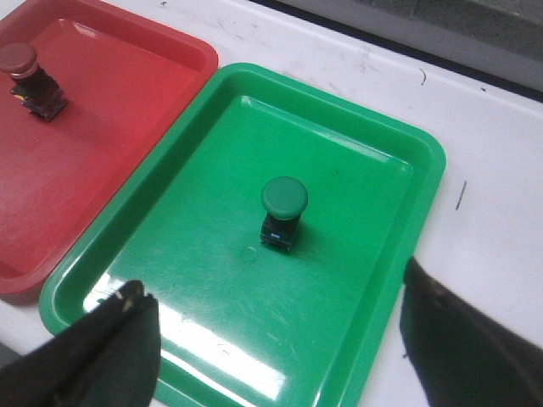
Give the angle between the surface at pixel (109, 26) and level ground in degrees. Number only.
71
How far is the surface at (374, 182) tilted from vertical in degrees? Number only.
89
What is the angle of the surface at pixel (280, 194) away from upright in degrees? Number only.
88
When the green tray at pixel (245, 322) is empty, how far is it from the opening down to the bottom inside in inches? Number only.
1.1
